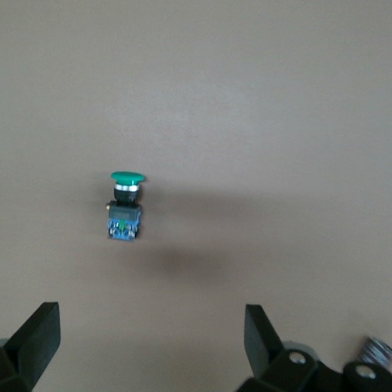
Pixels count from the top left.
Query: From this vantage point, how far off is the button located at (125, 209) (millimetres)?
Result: Somewhere near 361 mm.
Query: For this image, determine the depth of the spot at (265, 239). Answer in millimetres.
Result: It's roughly 395 mm from the lens.
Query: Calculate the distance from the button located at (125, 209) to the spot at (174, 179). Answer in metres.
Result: Roughly 0.069 m in a straight line.
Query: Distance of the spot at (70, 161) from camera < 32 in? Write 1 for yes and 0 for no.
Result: 1
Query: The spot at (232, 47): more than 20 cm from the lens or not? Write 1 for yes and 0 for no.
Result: 1
